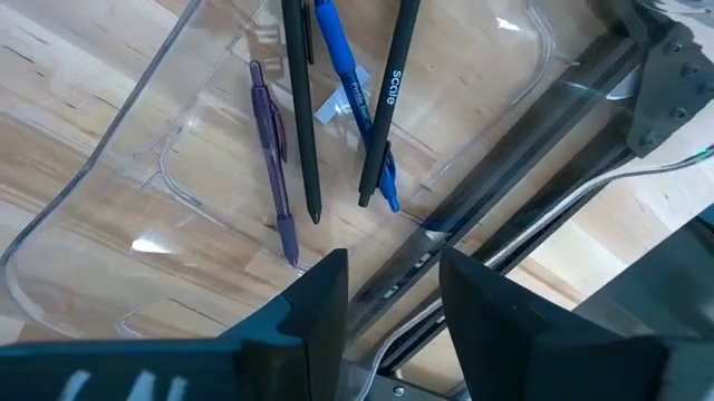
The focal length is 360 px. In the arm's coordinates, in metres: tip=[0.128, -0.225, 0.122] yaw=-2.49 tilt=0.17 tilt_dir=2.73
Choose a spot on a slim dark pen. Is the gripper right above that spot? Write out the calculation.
Slim dark pen: at (377, 149)
Going straight down, the gripper lands at: (364, 129)
Error right in the image ≈ 0.007 m
Error up in the image ≈ -0.010 m
Image right, in the arm's axes = (cos(yaw), sin(yaw)) = (cos(-2.49), sin(-2.49)) = (-0.795, -0.606)
Image up, in the arm's axes = (-sin(yaw), cos(yaw)) = (0.606, -0.795)
Move = error right · image right + error up · image up = 0.007 · (-0.795, -0.606) + (-0.010) · (0.606, -0.795) = (-0.012, 0.004) m
Goal = tip + move = (0.128, -0.225) + (-0.012, 0.004) = (0.116, -0.221) m
Length of the move = √((-0.012)² + 0.004²) = 0.013 m
Lined up (within 0.02 m)? 0.013 < 0.02, so yes
